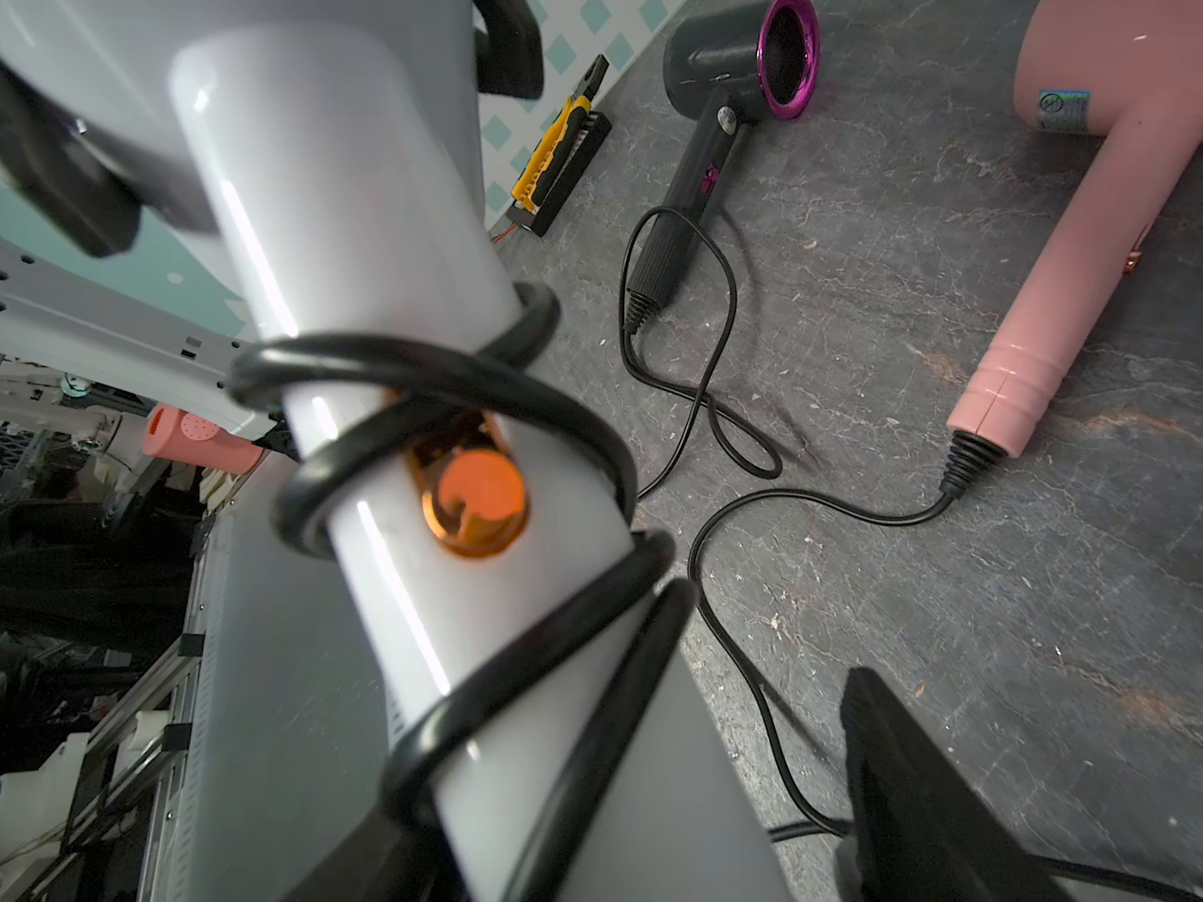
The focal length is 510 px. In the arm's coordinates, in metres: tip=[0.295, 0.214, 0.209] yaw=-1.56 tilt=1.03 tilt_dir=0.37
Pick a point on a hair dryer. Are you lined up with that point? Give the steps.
Hair dryer: pixel (321, 195)
Going straight down, the gripper lands at: (667, 725)
Gap right in the image ≈ -0.002 m
Gap up in the image ≈ 0.053 m
Image right, in the arm's axes = (cos(yaw), sin(yaw)) = (cos(-1.56), sin(-1.56)) = (0.011, -1.000)
Image up, in the arm's axes = (-sin(yaw), cos(yaw)) = (1.000, 0.011)
Move = gap right * image right + gap up * image up = -0.002 * (0.011, -1.000) + 0.053 * (1.000, 0.011) = (0.053, 0.003) m
Goal = tip + move = (0.295, 0.214) + (0.053, 0.003) = (0.348, 0.217) m
Length of the move = sqrt(0.053^2 + 0.003^2) = 0.053 m
Lined up (within 0.02 m)? 0.053 >= 0.02, so no
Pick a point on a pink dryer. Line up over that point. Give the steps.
Pink dryer: pixel (1125, 195)
Going straight down, the gripper lands at: (667, 725)
Gap right in the image ≈ 0.152 m
Gap up in the image ≈ 0.196 m
Image right, in the arm's axes = (cos(yaw), sin(yaw)) = (cos(-1.56), sin(-1.56)) = (0.011, -1.000)
Image up, in the arm's axes = (-sin(yaw), cos(yaw)) = (1.000, 0.011)
Move = gap right * image right + gap up * image up = 0.152 * (0.011, -1.000) + 0.196 * (1.000, 0.011) = (0.198, -0.150) m
Goal = tip + move = (0.295, 0.214) + (0.198, -0.150) = (0.493, 0.064) m
Length of the move = sqrt(0.198^2 + (-0.150)^2) = 0.248 m
Lined up to begin with (within 0.02 m)? 0.248 >= 0.02, so no
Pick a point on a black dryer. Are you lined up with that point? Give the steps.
Black dryer: pixel (709, 141)
Going straight down, the gripper lands at: (667, 725)
Gap right in the image ≈ -0.049 m, after correcting for the viewing angle (in raw pixels, the point is right of the landing spot)
Gap up in the image ≈ 0.376 m
Image right, in the arm's axes = (cos(yaw), sin(yaw)) = (cos(-1.56), sin(-1.56)) = (0.011, -1.000)
Image up, in the arm's axes = (-sin(yaw), cos(yaw)) = (1.000, 0.011)
Move = gap right * image right + gap up * image up = -0.049 * (0.011, -1.000) + 0.376 * (1.000, 0.011) = (0.375, 0.053) m
Goal = tip + move = (0.295, 0.214) + (0.375, 0.053) = (0.670, 0.267) m
Length of the move = sqrt(0.375^2 + 0.053^2) = 0.379 m
Lined up (within 0.02 m)? 0.379 >= 0.02, so no
